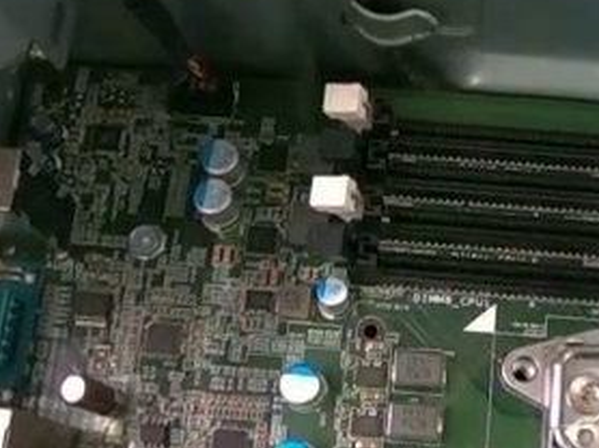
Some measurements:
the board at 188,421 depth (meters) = 0.18
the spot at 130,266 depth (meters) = 0.19
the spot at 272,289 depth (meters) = 0.18
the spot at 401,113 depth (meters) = 0.20
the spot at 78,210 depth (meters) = 0.20
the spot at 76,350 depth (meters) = 0.19
